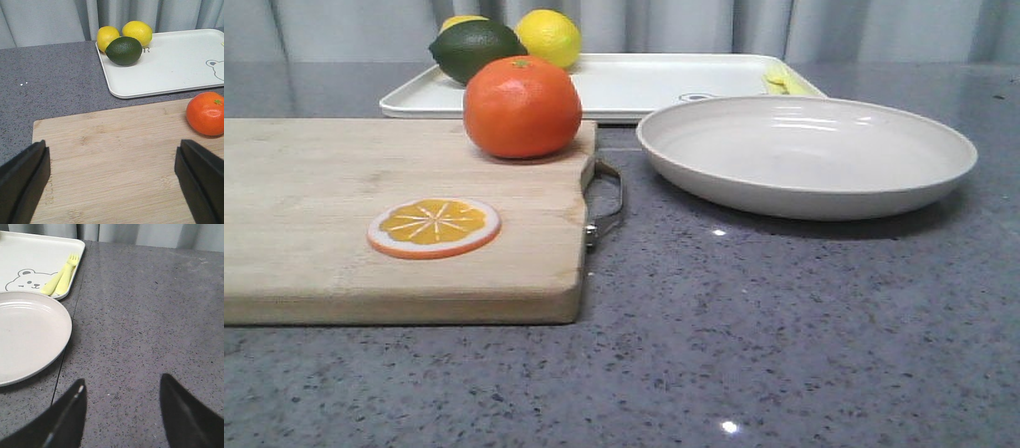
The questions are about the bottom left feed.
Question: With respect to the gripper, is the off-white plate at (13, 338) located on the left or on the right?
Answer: left

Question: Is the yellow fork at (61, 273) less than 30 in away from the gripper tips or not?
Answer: yes

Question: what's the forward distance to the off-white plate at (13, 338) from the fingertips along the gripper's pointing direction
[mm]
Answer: approximately 245 mm

